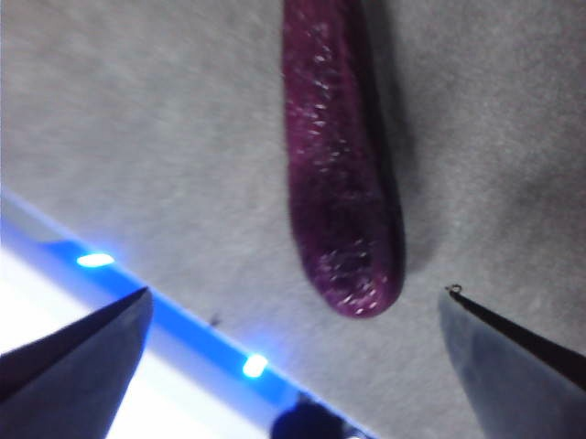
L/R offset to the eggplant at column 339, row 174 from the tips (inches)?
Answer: 0.6 in to the right
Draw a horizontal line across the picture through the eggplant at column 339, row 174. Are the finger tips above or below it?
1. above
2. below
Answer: 2
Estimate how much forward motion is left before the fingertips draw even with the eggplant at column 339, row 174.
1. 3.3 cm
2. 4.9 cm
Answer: 1
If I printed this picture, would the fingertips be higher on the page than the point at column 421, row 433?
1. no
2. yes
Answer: 2
